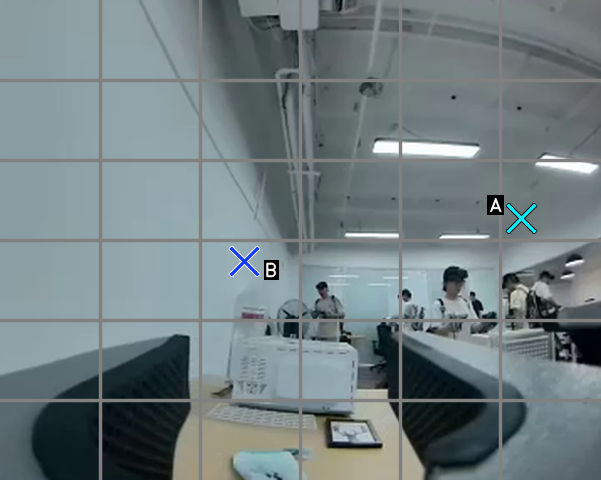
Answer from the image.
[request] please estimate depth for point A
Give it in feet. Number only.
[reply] 16.0
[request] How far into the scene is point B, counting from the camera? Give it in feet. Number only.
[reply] 8.0
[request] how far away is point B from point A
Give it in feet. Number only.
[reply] 20.5
